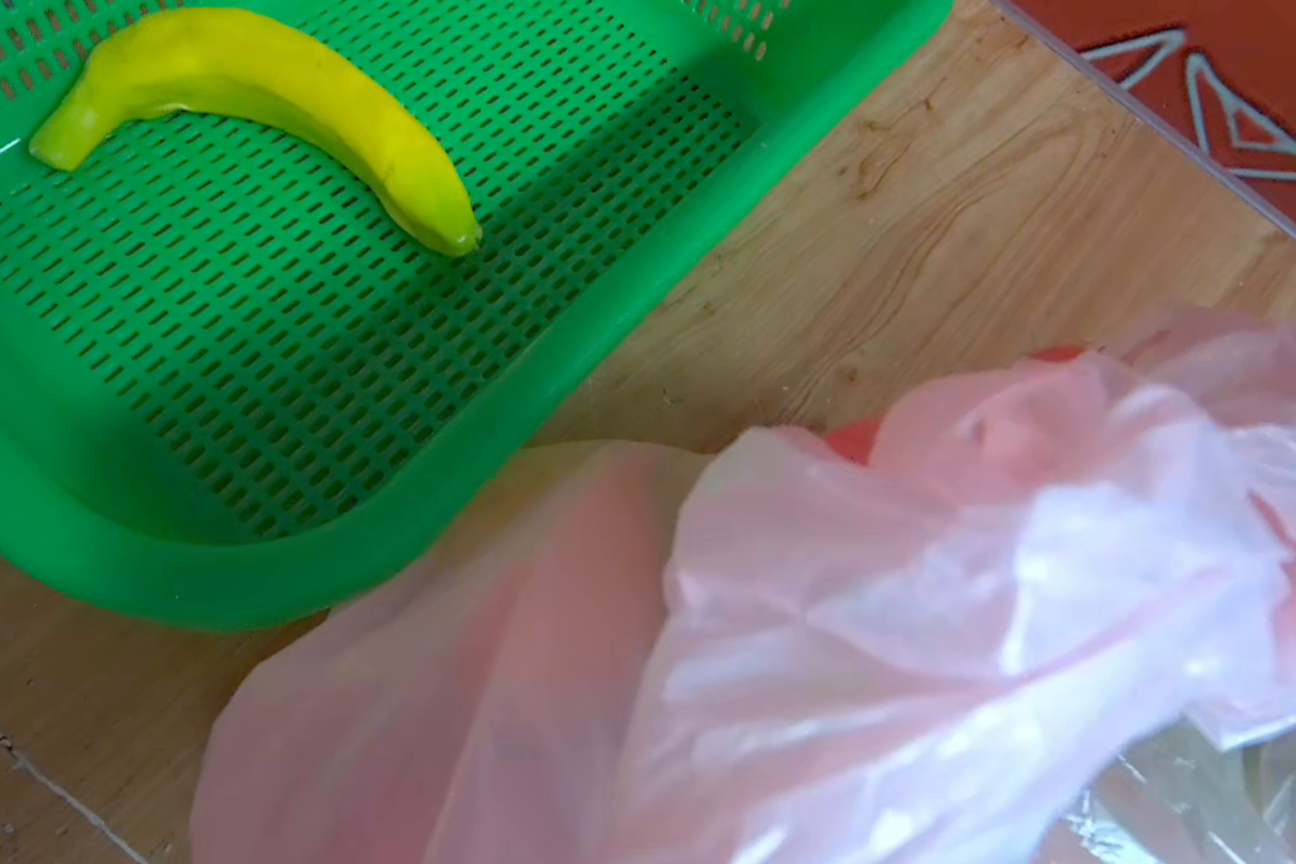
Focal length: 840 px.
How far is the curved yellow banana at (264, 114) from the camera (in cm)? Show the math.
Real size ≈ 13.4 cm
Edge pixels: (81, 74), (448, 155)
Apparent size = √((448 - 81)² + (155 - 74)²) = 376 px
Distance = focal length × real size / apparent size = 840 × 13.4 / 376 = 29.9 cm
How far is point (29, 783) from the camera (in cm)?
23.5
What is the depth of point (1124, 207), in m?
0.425
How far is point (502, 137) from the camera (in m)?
0.357
